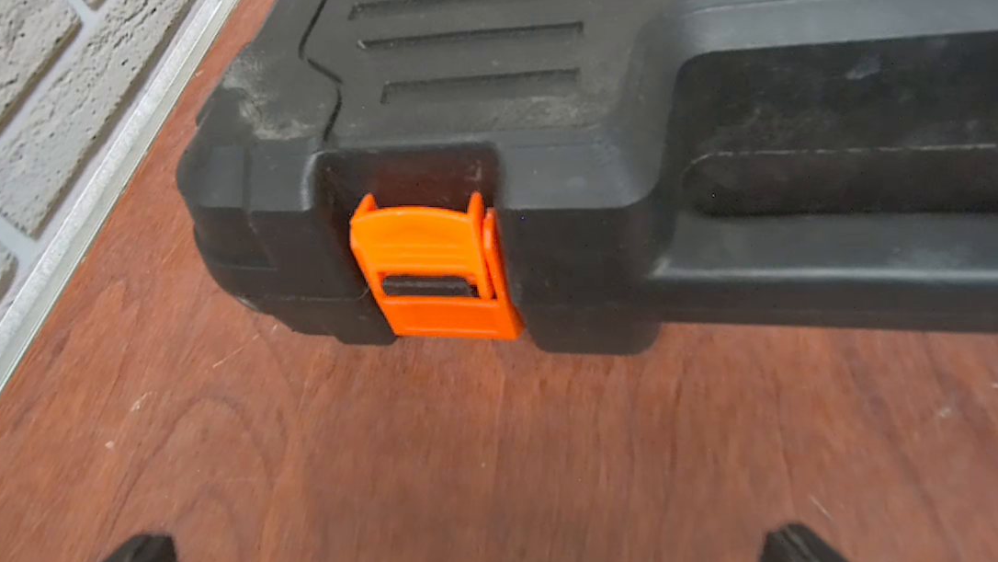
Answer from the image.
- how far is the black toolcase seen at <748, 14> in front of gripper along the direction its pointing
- Roughly 8.2 cm
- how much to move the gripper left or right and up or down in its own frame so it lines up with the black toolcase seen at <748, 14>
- 6.3 cm to the right, then 5.8 cm up
